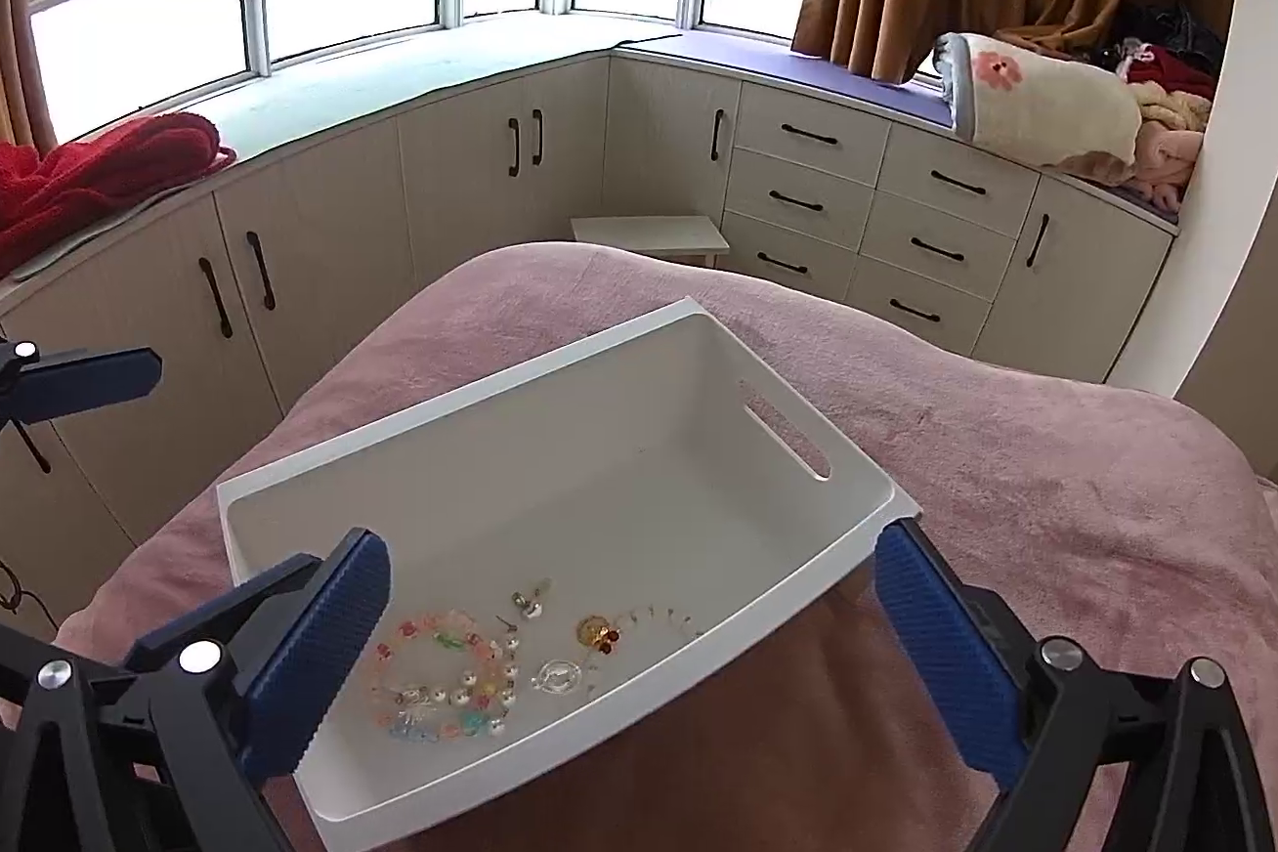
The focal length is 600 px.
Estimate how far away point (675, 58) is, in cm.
132.3
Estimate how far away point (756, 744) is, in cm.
25.2
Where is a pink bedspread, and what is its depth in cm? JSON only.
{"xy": [1073, 534], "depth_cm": 32.0}
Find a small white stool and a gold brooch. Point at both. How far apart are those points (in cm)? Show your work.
Small white stool: at (650, 234), depth ≈ 142.6 cm
Gold brooch: at (601, 632), depth ≈ 30.2 cm
Gap in the image plane ≈ 44.3 cm
Depth gap = 142.6 − 30.2 = 112.4 cm
Straight-line distance = √(gap in the image plane² + depth gap²) = √(44.3² + 112.4²) = 120.8 cm
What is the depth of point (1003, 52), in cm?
97.3
